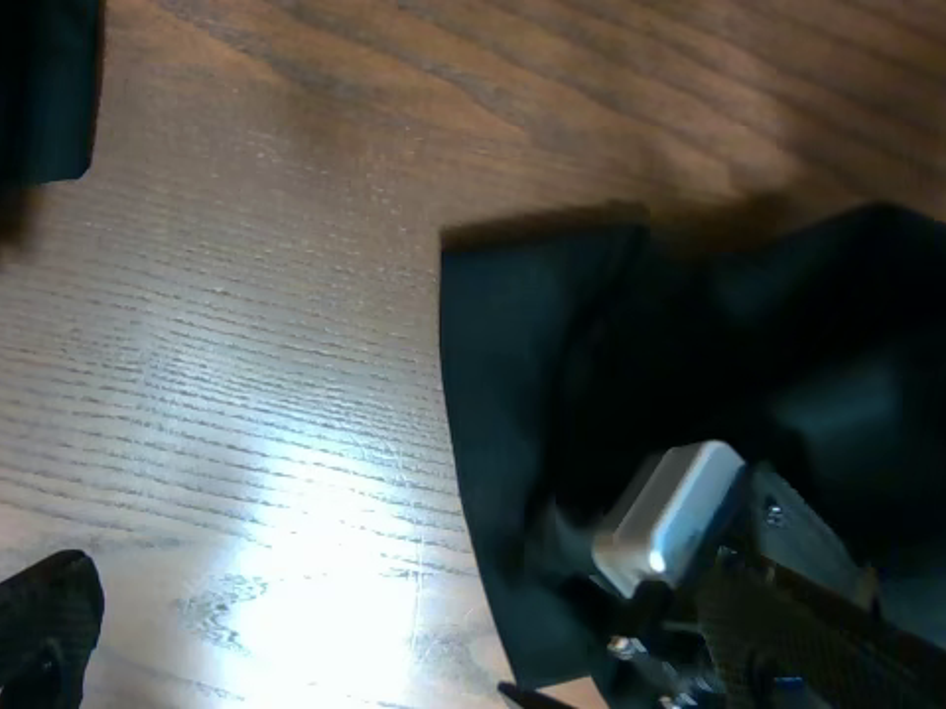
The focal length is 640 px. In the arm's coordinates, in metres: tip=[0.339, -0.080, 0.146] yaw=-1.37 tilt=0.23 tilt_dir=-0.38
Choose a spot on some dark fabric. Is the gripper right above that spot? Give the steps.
Dark fabric: at (824, 347)
Where the gripper would land: (347, 336)
Gap right in the picture ~ 0.176 m
Gap up in the picture ~ 0.001 m
Picture right, in the arm's axes = (cos(yaw), sin(yaw)) = (cos(-1.37), sin(-1.37)) = (0.199, -0.980)
Picture up, in the arm's axes = (-sin(yaw), cos(yaw)) = (0.980, 0.199)
Move = gap right * picture right + gap up * picture up = 0.176 * (0.199, -0.980) + 0.001 * (0.980, 0.199) = (0.036, -0.172) m
Goal = tip + move = (0.339, -0.080) + (0.036, -0.172) = (0.375, -0.252) m
Length of the move = sqrt(0.036**2 + (-0.172)**2) = 0.176 m
Lined up (within 0.02 m)? 0.176 >= 0.02, so no
